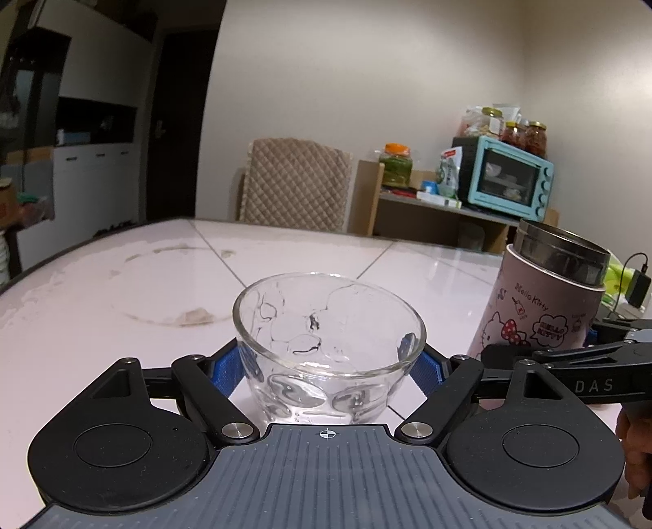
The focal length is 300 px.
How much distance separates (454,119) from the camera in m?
1.247

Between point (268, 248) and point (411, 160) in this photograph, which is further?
point (411, 160)

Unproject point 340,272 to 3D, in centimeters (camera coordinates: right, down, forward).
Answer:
(1.7, 0.5, 43.1)

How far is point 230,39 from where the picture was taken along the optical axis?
105.4 cm

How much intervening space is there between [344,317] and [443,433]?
89 millimetres

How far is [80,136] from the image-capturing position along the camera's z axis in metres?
1.663

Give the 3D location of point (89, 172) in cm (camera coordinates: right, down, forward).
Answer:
(-180.8, -72.9, 172.0)

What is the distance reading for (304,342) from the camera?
147 millimetres

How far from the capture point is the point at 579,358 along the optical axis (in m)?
0.115

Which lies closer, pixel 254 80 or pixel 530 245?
pixel 530 245

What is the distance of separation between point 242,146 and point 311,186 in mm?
379

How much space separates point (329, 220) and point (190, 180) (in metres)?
1.923

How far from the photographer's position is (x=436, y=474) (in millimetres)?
48

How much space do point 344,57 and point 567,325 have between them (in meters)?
1.385

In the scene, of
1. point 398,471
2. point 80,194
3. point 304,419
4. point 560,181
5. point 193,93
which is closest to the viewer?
point 398,471

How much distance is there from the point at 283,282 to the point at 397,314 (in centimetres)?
5.4

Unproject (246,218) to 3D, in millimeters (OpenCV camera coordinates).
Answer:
(-319, -195, 1169)

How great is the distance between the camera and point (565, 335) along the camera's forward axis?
0.143 metres

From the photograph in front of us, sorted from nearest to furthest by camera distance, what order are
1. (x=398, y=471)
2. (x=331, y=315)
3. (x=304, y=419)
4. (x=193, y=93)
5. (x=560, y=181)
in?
(x=398, y=471)
(x=304, y=419)
(x=331, y=315)
(x=560, y=181)
(x=193, y=93)

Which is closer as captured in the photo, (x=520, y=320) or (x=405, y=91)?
(x=520, y=320)

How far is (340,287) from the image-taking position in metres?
0.151

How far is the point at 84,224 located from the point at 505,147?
8.693 feet

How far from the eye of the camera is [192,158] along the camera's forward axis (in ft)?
8.199
